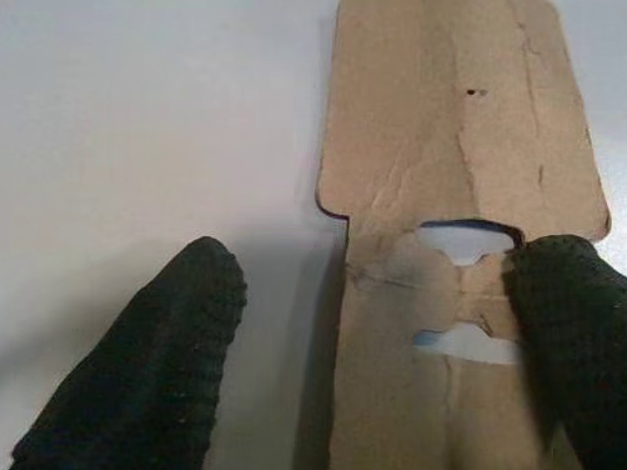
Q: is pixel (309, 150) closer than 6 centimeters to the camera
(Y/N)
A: N
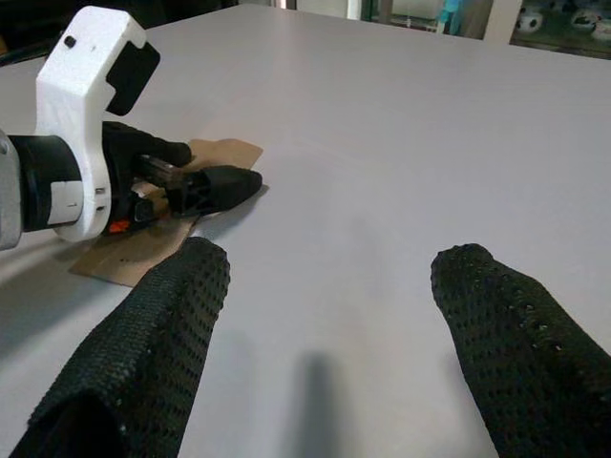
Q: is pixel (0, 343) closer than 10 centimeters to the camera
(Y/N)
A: N
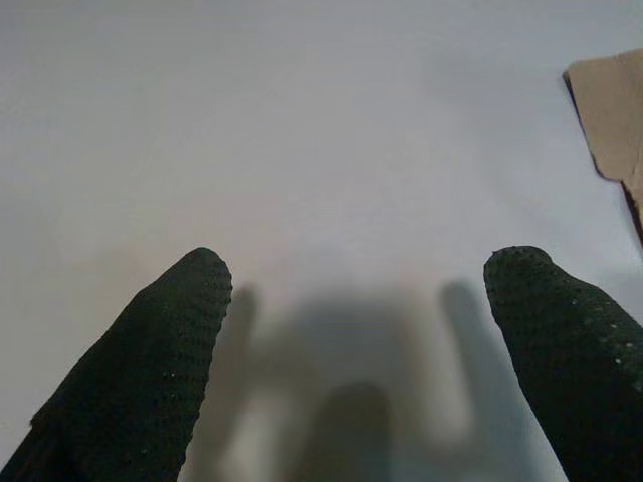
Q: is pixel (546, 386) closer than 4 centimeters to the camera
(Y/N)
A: N
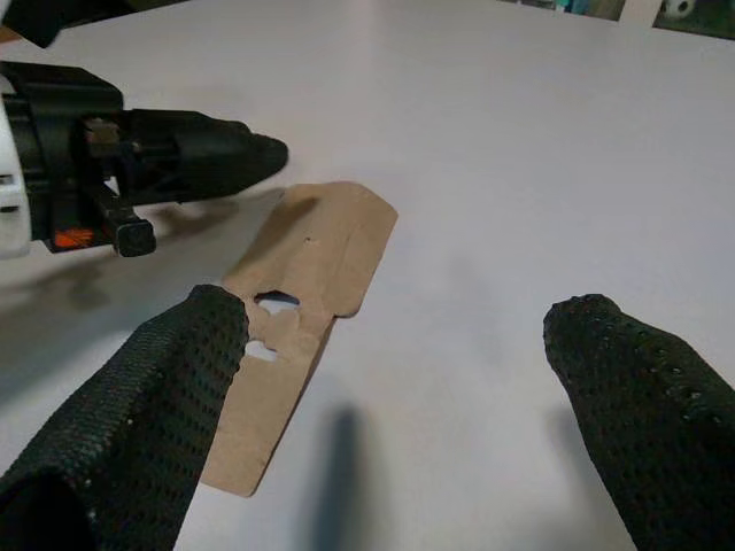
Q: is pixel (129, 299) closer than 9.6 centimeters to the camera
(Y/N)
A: N
